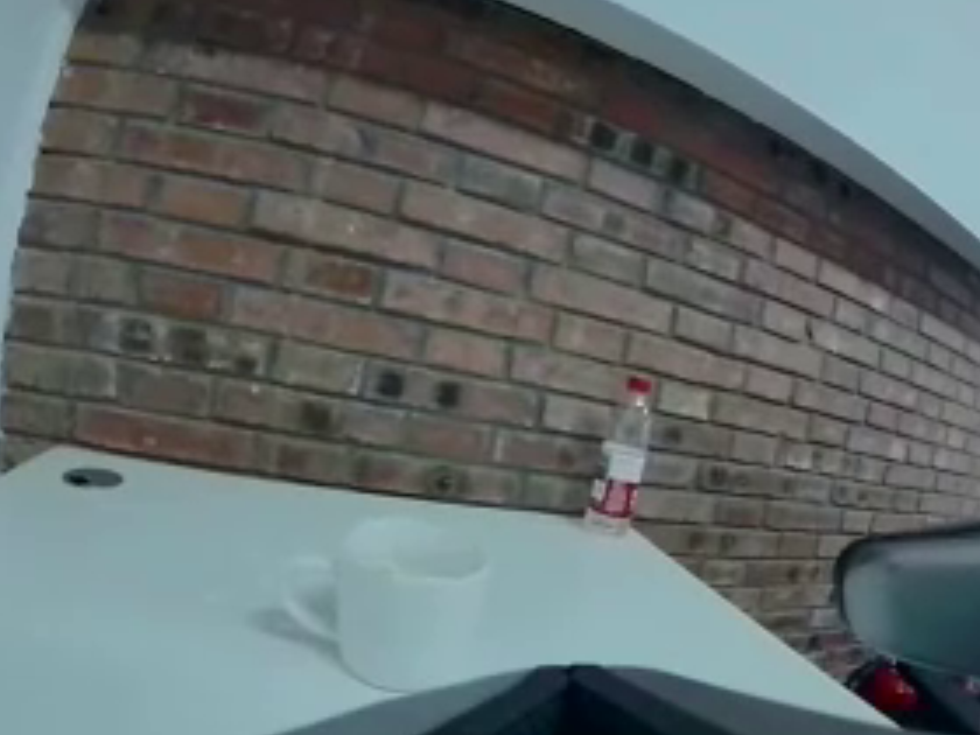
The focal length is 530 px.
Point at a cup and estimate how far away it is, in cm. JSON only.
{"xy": [411, 596], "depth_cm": 30.5}
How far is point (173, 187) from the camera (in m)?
0.52
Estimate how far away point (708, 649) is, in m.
0.46
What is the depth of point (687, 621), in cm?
51.0
